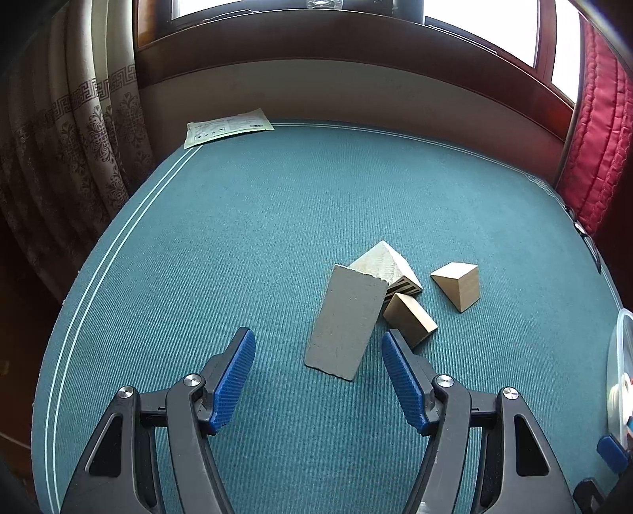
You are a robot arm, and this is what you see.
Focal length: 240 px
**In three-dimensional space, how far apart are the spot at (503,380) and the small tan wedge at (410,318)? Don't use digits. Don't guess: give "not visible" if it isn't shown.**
Nine centimetres.

